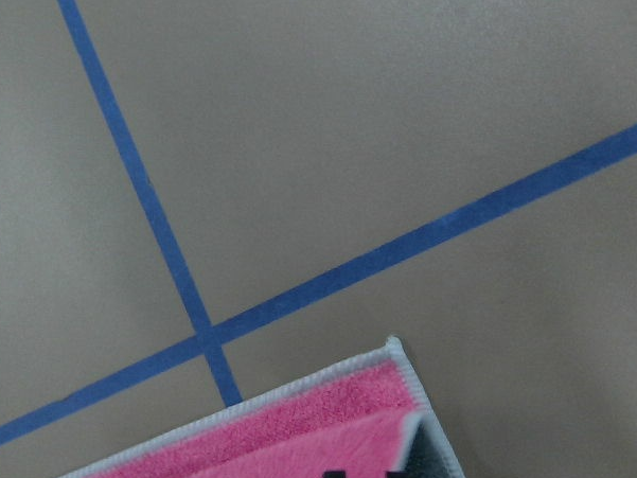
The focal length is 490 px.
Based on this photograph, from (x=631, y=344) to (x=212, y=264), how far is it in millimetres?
181

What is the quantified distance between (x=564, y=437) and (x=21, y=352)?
0.277m

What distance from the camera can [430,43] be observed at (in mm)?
206

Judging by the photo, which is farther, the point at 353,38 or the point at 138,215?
the point at 138,215

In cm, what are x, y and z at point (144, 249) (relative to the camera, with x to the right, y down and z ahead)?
(-8.9, 0.5, 25.1)

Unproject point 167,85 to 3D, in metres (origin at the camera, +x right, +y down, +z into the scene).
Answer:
(-0.076, -0.077, 0.246)

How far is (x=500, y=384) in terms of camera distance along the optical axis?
19.8 cm

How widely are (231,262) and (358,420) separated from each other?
3.65 inches

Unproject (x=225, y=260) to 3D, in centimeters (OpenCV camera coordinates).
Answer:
(-4.5, 1.0, 23.6)

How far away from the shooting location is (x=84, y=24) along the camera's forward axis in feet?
0.860

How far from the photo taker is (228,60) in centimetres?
23.6

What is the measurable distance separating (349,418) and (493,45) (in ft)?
0.556

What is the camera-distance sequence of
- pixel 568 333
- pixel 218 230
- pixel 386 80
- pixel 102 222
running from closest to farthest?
1. pixel 568 333
2. pixel 386 80
3. pixel 218 230
4. pixel 102 222

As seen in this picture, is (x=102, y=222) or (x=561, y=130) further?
(x=102, y=222)

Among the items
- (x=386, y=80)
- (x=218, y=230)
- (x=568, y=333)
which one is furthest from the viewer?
(x=218, y=230)

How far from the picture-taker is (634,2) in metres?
0.183

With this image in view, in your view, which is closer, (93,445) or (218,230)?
(218,230)

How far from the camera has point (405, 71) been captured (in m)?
0.210

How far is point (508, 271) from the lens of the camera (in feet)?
0.647

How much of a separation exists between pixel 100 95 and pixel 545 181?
0.222m

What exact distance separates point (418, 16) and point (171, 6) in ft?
0.409

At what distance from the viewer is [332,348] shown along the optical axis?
22.0 centimetres

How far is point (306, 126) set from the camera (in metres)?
0.224
